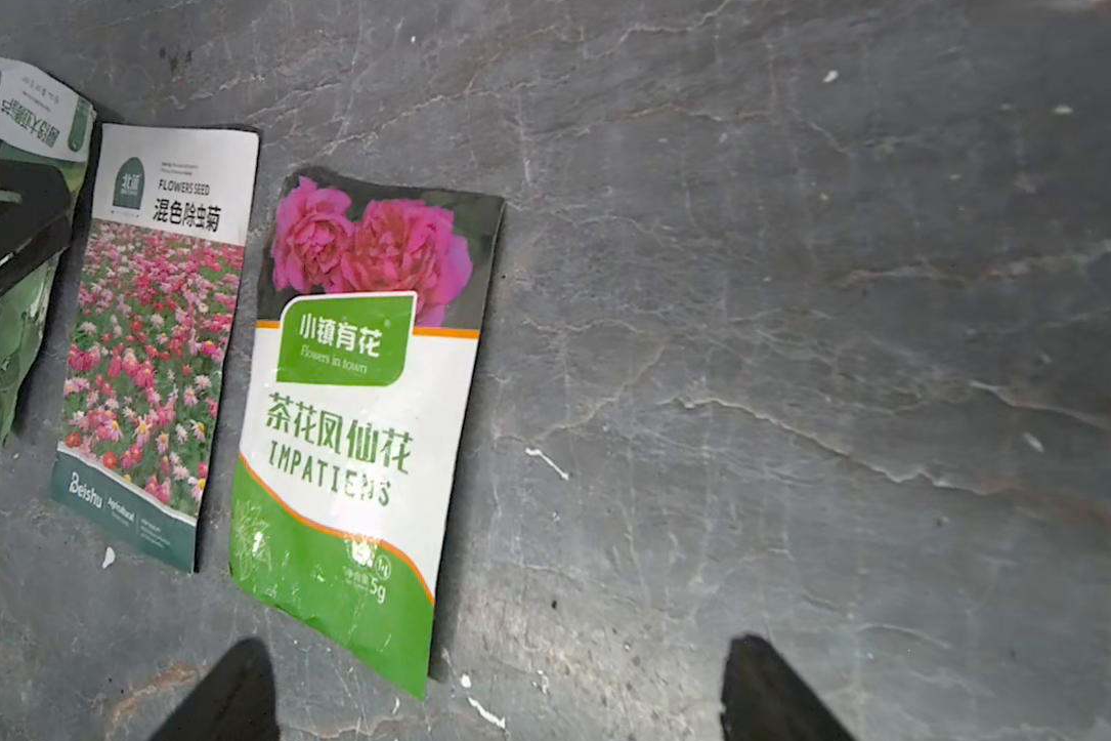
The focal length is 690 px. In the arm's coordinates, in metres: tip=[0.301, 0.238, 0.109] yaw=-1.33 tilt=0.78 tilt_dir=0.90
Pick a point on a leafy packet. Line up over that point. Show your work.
Leafy packet: at (40, 119)
Going straight down, the gripper lands at: (705, 532)
Offset right in the image ≈ -0.345 m
Offset up in the image ≈ 0.162 m
Image right, in the arm's axes = (cos(yaw), sin(yaw)) = (cos(-1.33), sin(-1.33)) = (0.238, -0.971)
Image up, in the arm's axes = (-sin(yaw), cos(yaw)) = (0.971, 0.238)
Move = offset right × image right + offset up × image up = -0.345 × (0.238, -0.971) + 0.162 × (0.971, 0.238) = (0.075, 0.374) m
Goal = tip + move = (0.301, 0.238) + (0.075, 0.374) = (0.376, 0.612) m
Distance to move = √(0.075² + 0.374²) = 0.381 m
Lined up before the move (within 0.02 m)? 0.381 ≥ 0.02, so no
